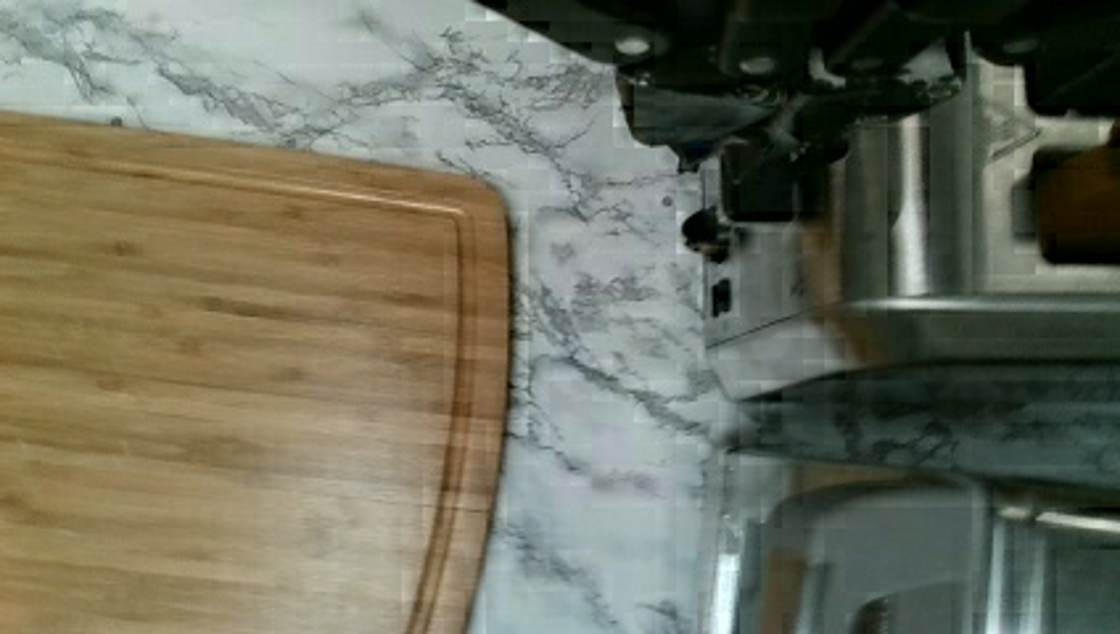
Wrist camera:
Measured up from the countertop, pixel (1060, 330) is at 7 inches.
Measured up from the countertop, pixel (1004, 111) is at 8 inches.
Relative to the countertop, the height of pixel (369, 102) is 0 inches.
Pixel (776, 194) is 6 inches above the countertop.
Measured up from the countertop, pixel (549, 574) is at 0 inches.
